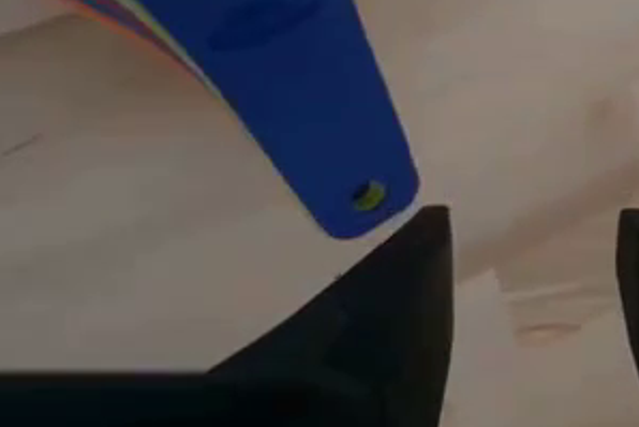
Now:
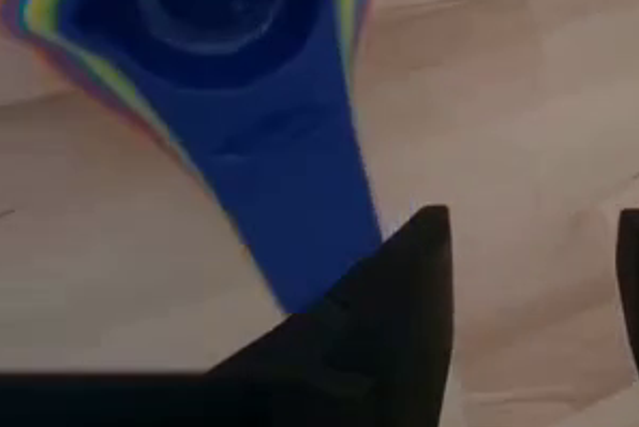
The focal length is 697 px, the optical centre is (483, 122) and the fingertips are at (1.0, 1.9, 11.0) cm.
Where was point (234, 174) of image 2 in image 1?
[234, 66]
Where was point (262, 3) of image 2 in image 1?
out of view
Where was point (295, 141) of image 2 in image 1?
[294, 29]
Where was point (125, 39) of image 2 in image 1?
out of view
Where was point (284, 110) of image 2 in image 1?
out of view
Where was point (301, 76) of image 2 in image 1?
out of view
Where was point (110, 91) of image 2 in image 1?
out of view
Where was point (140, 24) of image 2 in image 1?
out of view
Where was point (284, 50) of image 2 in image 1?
out of view
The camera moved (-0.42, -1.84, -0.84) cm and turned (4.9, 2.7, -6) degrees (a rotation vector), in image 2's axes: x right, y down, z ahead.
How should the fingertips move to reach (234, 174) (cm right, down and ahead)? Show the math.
Match in image 1: (234, 66)
Lens distortion: small
With the camera's turn undone = (234, 66) rotated by (-4.9, -2.7, 6) degrees = (202, 97)
Parallax in y = 97 - 174 = -77 px
Pixels from centre = 97 - 122 = -25 px
Depth = (focal length · move down - pixels from centre · move ahead) / parallax = (697 · (-1.84) - (-25) · (-0.84)) / (-77) = (-1282.48 - 21) / (-77) = -1303.48 / (-77) = 16.9 cm
Right of the camera = (x - centre x) · depth / focal length = (234 - 483) · 16.9 / 697 = -6.0 cm
Down from the camera = (y - centre y) · depth / focal length = (174 - 122) · 16.9 / 697 = 1.3 cm
From the fingertips = (right, down, depth) - fingertips = (-6.0, 1.3, 16.9) - (1.0, 1.9, 11.0) = (-7.0, -0.6, 5.9) cm
Would the fingertips close on that exact spot? no
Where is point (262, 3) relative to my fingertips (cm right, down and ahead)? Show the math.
Match in image 1: out of view, so can't triangulate
Estimated depth ≈ 16.7 cm
Right of the camera = (x - centre x) · depth / focal length = (262 - 483) · 16.7 / 697 = -5.3 cm
Down from the camera = (y - centre y) · depth / focal length = (3 - 122) · 16.7 / 697 = -2.9 cm
From the fingertips = (right, down, depth) - fingertips = (-5.3, -2.9, 16.7) - (1.0, 1.9, 11.0) = (-6.3, -4.8, 5.7) cm
Would the fingertips close on that exact spot? no
